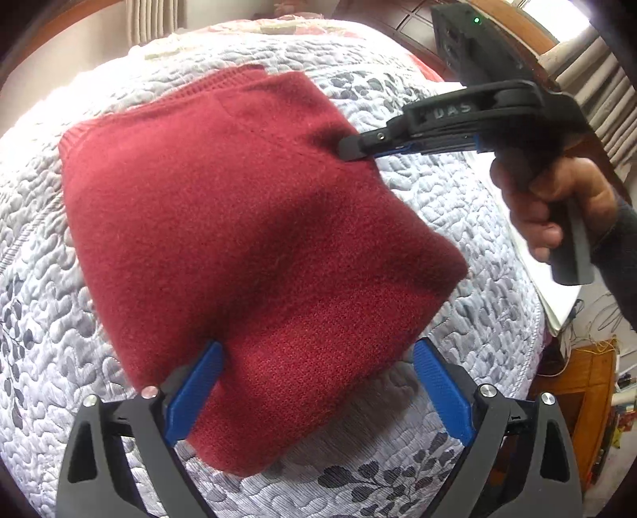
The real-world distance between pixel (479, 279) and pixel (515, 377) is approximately 16.4 centimetres.
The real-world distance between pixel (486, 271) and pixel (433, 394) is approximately 23.2 centimetres.
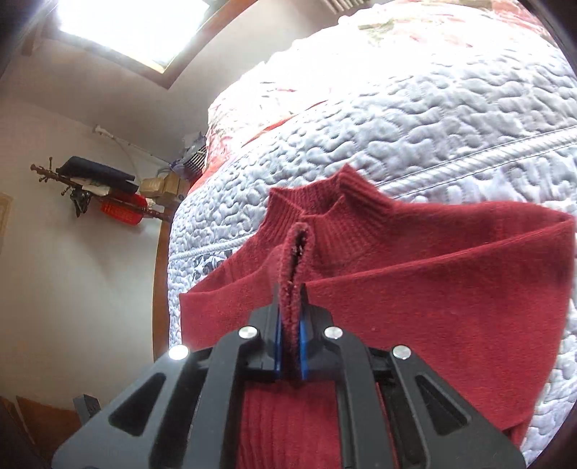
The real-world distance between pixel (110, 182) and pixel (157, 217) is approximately 63.7 centimetres.
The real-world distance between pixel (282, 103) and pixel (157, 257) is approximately 208.3 centimetres.
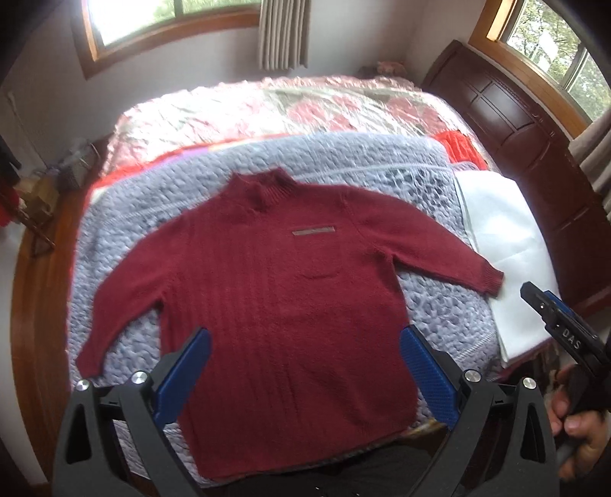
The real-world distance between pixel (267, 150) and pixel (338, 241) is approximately 28.7 centimetres.
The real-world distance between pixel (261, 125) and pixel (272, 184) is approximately 62.3 centimetres.
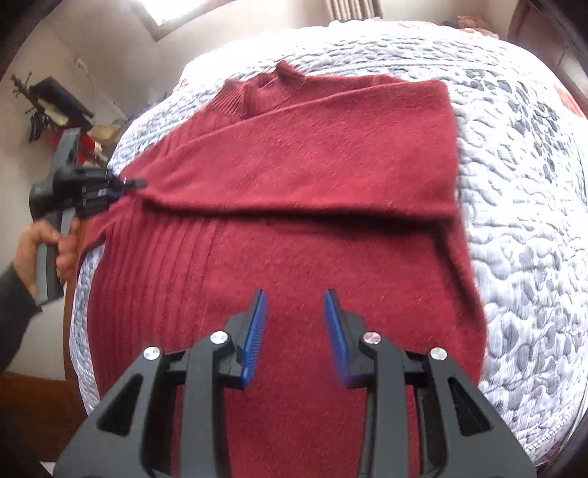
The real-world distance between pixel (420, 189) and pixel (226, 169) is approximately 21.3 centimetres.
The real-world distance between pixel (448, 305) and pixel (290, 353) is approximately 12.5 centimetres.
